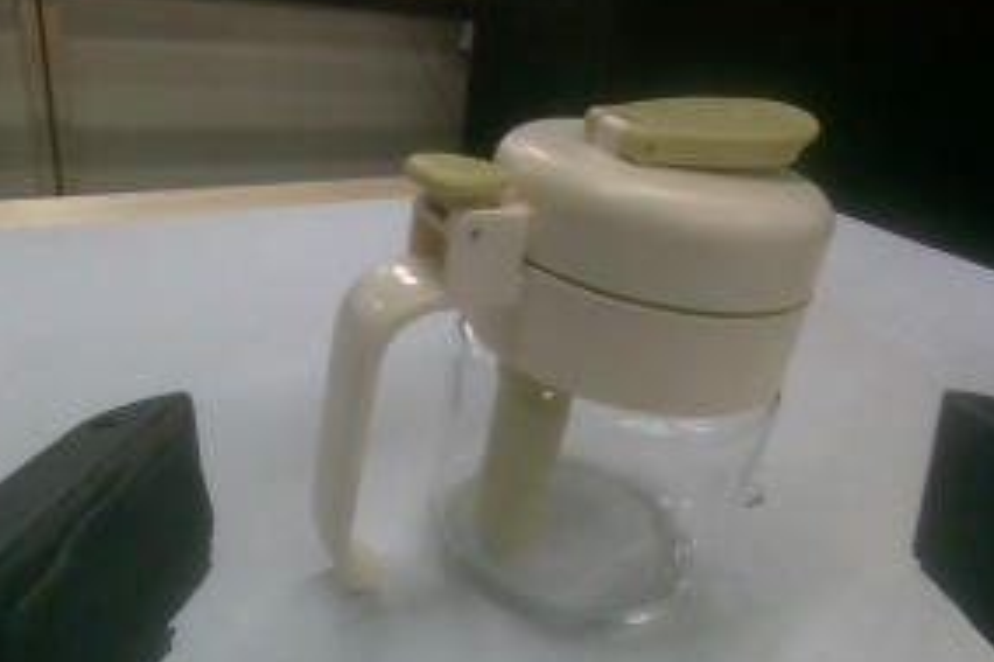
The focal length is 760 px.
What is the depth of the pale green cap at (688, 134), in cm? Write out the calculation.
Actual size ≈ 5.1 cm
Endpoints: (586, 134), (817, 134)
Apparent size = 817 - 586 = 231 px
Depth = focal length · actual size / apparent size = 760 · 5.1 / 231 = 16.8 cm
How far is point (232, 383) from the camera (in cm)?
27.4
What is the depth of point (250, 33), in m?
1.44
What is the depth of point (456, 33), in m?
1.71
